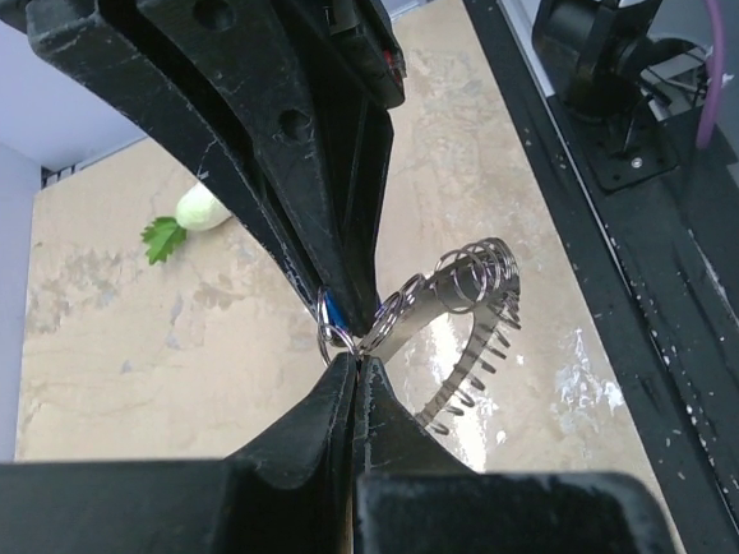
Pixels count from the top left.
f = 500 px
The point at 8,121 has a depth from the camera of 29 in.
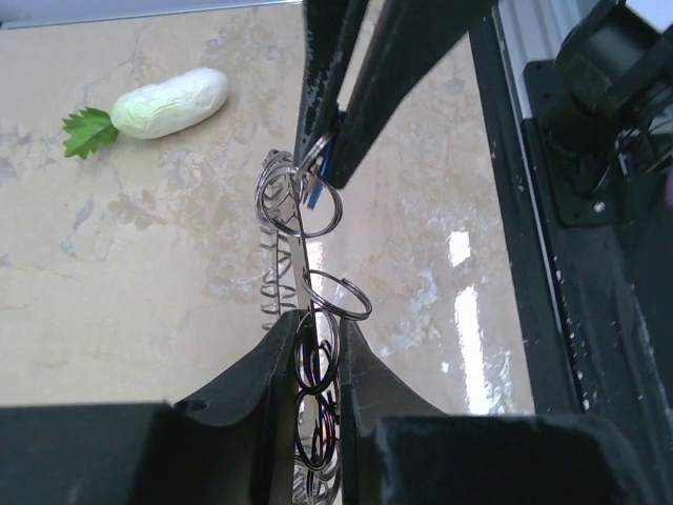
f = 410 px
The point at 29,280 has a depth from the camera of 17 in.
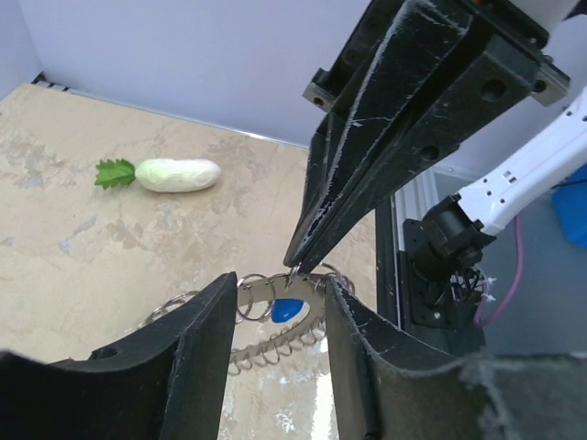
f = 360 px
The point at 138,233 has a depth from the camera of 21 in.
